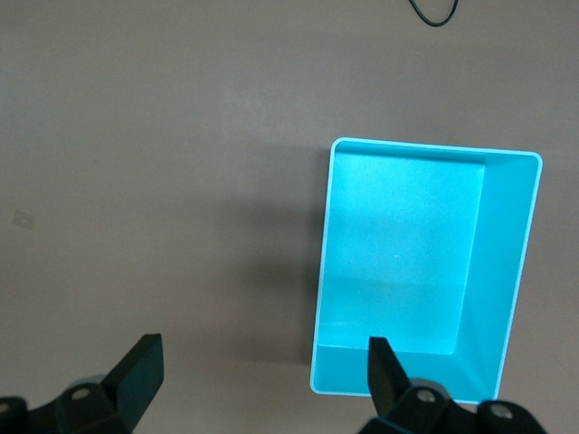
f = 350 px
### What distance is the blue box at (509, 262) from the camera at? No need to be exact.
The camera sees the blue box at (509, 262) at a depth of 43 centimetres.

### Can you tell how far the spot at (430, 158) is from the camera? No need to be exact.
Seen from the camera, the spot at (430, 158) lies at a depth of 49 centimetres.

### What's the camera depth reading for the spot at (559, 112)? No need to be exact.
From where the picture was taken, the spot at (559, 112) is about 48 centimetres away.

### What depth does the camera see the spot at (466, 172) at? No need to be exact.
From the lens, the spot at (466, 172) is about 49 centimetres away.

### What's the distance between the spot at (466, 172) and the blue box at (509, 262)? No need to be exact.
The segment joining the spot at (466, 172) and the blue box at (509, 262) has a length of 14 centimetres.

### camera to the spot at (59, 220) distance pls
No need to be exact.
The estimated depth of the spot at (59, 220) from the camera is 51 centimetres.

